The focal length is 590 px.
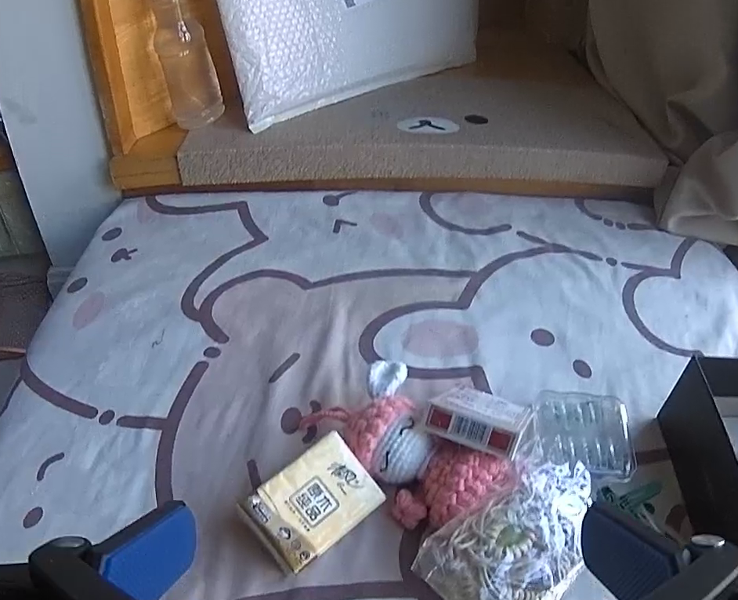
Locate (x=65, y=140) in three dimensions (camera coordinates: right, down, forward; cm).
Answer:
(-34.8, -19.3, 59.4)

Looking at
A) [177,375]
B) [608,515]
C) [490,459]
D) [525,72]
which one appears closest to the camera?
[608,515]

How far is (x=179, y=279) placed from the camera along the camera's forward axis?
1.735ft

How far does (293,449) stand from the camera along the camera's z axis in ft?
1.268

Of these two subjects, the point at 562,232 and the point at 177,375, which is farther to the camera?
the point at 562,232

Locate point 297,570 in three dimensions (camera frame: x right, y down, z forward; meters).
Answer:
(-0.042, 0.153, 0.306)

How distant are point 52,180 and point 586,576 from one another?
683 millimetres

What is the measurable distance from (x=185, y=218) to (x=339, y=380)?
289 millimetres

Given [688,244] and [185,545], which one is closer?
[185,545]

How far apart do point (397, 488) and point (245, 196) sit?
38.8cm

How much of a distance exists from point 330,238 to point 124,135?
0.891 feet

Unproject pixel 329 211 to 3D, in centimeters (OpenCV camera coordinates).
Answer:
(-4.1, -9.3, 60.8)

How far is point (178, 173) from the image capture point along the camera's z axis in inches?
24.05

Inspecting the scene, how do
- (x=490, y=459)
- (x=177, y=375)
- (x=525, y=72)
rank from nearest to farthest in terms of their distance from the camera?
(x=490, y=459)
(x=177, y=375)
(x=525, y=72)

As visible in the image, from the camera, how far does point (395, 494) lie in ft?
1.174

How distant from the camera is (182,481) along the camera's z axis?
0.366m

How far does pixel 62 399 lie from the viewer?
1.379 ft

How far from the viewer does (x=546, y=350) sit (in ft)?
1.505

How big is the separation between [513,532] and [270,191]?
454 millimetres

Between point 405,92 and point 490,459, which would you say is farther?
point 405,92

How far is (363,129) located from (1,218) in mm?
518

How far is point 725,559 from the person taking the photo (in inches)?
3.01

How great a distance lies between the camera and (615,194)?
64.3cm
